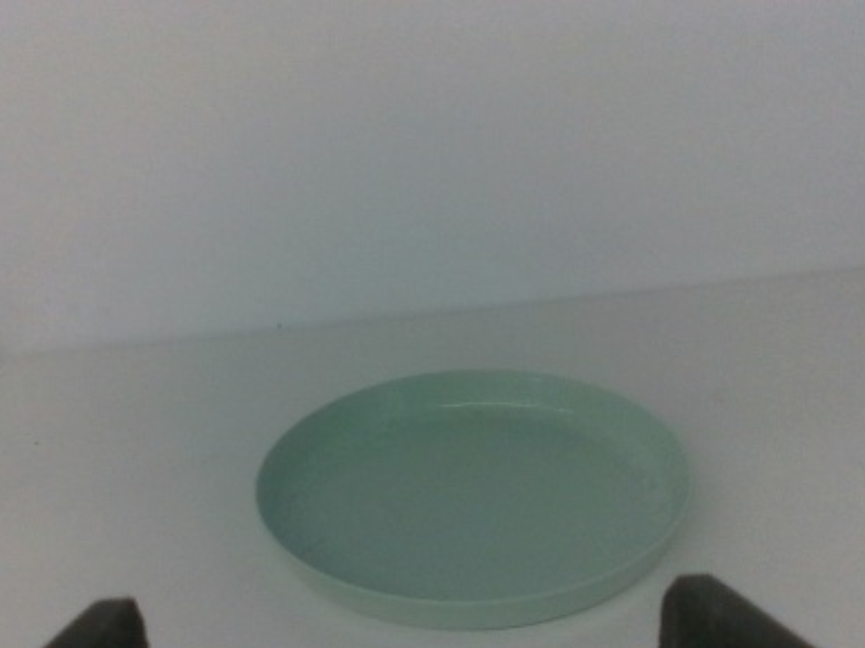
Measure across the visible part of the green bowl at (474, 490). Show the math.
Actual size ≈ 18.6 cm
Edges: (258, 500), (685, 500)
Size in pixels = 685 − 258 = 427 px
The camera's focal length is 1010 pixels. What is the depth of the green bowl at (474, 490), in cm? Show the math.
Distance = focal length × actual size / size in pixels = 1010 × 18.6 / 427 = 44.0 cm
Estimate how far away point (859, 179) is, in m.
0.636
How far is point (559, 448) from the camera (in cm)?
49.3
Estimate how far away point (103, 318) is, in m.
0.654
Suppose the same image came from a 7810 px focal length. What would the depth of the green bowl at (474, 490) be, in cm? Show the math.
Distance = focal length × actual size / size in pixels = 7810 × 18.6 / 427 = 340.2 cm
